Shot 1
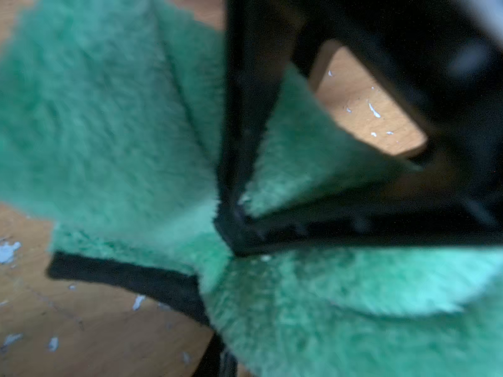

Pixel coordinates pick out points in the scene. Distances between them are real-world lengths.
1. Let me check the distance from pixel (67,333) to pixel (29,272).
~0.029 m
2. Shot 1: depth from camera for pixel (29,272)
~0.092 m
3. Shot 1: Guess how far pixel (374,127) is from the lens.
~0.136 m
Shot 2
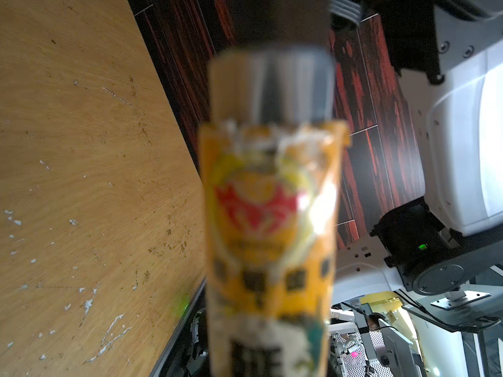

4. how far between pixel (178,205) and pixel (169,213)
~0.040 m
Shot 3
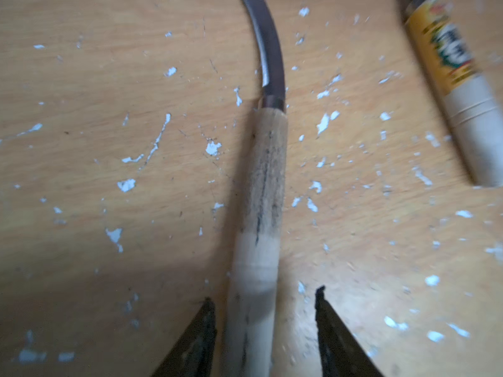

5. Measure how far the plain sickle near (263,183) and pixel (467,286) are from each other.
~0.145 m
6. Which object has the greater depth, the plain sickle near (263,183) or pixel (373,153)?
pixel (373,153)
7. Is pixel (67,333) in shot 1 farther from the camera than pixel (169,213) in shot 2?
no
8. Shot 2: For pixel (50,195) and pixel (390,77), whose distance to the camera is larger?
pixel (390,77)
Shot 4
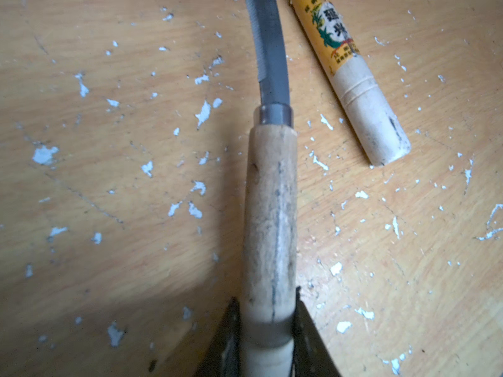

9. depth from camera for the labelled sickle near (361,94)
~0.130 m
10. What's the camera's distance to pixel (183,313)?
~0.098 m
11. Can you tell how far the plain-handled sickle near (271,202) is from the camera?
~0.084 m
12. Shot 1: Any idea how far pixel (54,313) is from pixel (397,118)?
~0.210 m
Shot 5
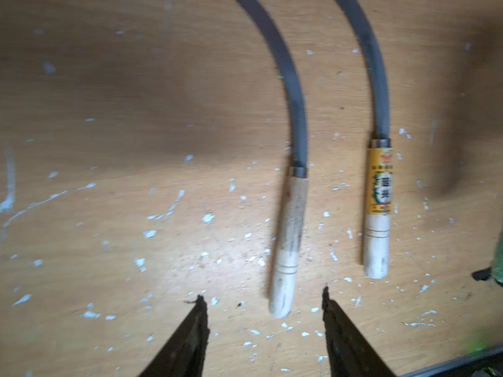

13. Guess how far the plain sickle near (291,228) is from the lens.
~0.189 m
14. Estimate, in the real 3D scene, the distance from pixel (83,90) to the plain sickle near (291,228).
~0.191 m
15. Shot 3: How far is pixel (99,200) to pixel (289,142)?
~0.110 m
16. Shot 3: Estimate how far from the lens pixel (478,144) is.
~0.129 m
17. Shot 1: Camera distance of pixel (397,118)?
~0.141 m
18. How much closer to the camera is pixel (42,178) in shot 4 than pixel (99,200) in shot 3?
0.020 m
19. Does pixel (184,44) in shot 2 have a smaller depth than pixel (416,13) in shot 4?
no
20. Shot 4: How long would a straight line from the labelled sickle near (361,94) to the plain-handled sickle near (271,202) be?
~0.097 m
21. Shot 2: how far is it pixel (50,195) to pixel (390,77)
~0.666 m
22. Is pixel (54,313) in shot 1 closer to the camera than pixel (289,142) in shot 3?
yes
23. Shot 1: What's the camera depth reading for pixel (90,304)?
~0.092 m
